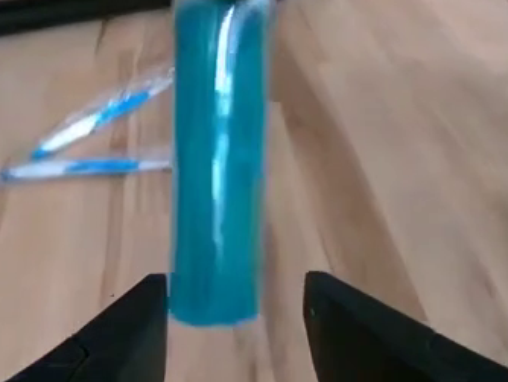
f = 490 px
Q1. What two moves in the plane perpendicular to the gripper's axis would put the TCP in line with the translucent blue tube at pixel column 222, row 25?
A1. left 0.5 cm; up 5.5 cm

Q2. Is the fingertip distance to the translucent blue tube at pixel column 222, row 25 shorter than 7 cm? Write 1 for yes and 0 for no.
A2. 1

